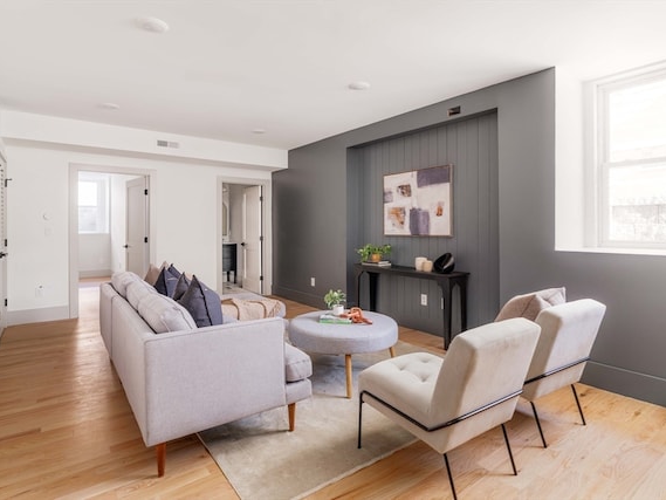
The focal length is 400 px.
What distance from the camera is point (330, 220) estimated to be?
5.66 metres

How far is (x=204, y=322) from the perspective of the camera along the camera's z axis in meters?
2.21

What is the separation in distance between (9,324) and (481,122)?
5.91 m

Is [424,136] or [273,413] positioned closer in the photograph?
[273,413]

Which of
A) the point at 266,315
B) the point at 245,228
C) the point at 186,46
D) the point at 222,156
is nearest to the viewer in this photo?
the point at 186,46

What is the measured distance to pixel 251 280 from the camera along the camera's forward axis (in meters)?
7.42

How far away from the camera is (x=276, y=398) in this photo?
2177 millimetres

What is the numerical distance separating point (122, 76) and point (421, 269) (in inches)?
132

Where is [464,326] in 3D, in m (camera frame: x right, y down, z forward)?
(1.33, 0.77, 3.99)

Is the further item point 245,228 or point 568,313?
point 245,228

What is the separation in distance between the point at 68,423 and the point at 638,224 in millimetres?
4288

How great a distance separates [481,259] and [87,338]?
14.0ft

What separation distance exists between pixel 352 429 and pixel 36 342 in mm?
3671

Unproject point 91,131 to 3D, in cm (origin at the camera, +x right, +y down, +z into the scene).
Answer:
(-295, -145, 485)

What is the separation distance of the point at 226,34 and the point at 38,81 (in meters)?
2.07

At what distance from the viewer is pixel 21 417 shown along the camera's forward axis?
251cm

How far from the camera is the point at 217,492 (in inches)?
70.6

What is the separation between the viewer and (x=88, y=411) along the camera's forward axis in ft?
8.50

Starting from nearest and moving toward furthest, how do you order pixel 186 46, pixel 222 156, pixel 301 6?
1. pixel 301 6
2. pixel 186 46
3. pixel 222 156

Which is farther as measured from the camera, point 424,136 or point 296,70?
point 424,136

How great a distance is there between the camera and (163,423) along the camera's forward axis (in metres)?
1.84

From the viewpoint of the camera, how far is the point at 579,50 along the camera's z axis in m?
2.86

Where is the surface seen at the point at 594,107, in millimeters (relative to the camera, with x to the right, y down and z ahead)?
(2171, -1188, 3277)
